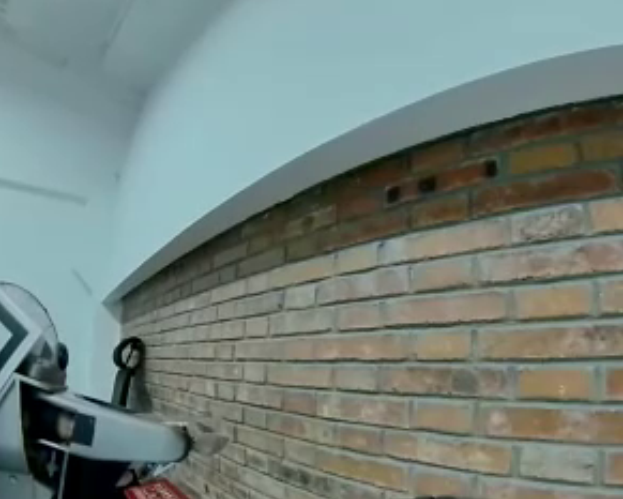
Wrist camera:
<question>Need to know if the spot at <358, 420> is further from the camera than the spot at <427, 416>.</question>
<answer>Yes</answer>
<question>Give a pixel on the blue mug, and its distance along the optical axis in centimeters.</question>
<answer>Not in this picture</answer>
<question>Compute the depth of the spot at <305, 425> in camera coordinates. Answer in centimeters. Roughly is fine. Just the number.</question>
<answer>65</answer>
